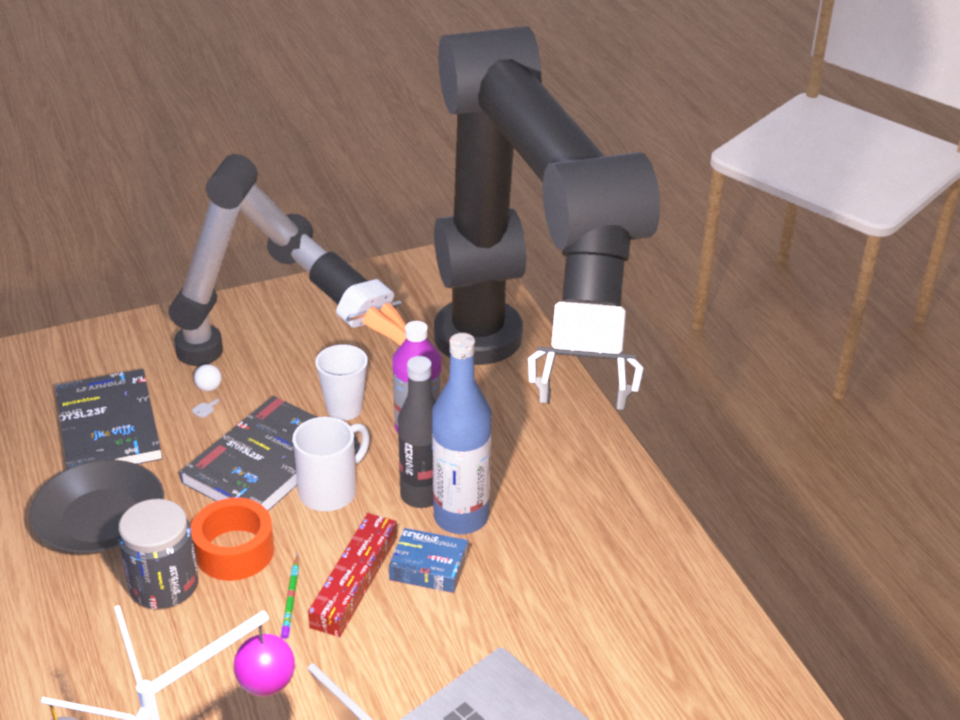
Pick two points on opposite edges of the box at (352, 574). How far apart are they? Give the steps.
Physical size ≈ 5.0 cm
Edge pixels: (336, 565), (370, 584)
Size in pixels = √((370 - 336)² + (584 - 565)²) = 39 px
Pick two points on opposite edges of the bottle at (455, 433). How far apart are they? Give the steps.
Physical size ≈ 7.3 cm
Edge pixels: (433, 433), (490, 433)
Size in pixels = 490 - 433 = 57 px
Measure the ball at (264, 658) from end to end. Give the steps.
Physical size ≈ 6.4 cm
Edge pixels: (264, 634), (264, 695)
Size in pixels = 695 - 634 = 61 px
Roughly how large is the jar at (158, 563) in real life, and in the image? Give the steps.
Physical size ≈ 13.8 cm
Edge pixels: (148, 500), (166, 607)
Size in pixels = √((166 - 148)² + (607 - 500)²) = 109 px
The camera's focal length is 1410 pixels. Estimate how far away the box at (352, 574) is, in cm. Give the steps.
Depth = focal length · physical size / size in pixels = 1410 · 5.0 / 39 = 180.8 cm
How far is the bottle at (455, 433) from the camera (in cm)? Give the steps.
Depth = focal length · physical size / size in pixels = 1410 · 7.3 / 57 = 180.6 cm
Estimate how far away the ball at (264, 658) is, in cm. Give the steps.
Depth = focal length · physical size / size in pixels = 1410 · 6.4 / 61 = 147.9 cm
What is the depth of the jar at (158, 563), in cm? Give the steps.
Depth = focal length · physical size / size in pixels = 1410 · 13.8 / 109 = 178.5 cm
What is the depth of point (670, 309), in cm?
338.4
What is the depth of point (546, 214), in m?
1.766
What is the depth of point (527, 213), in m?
3.708
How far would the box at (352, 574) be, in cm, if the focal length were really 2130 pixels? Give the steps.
Depth = focal length · physical size / size in pixels = 2130 · 5.0 / 39 = 273.1 cm
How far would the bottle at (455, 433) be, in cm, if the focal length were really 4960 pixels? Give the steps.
Depth = focal length · physical size / size in pixels = 4960 · 7.3 / 57 = 635.2 cm
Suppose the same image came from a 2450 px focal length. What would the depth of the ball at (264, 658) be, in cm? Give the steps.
Depth = focal length · physical size / size in pixels = 2450 · 6.4 / 61 = 257.0 cm
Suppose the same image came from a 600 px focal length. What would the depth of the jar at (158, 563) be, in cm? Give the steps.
Depth = focal length · physical size / size in pixels = 600 · 13.8 / 109 = 76.0 cm
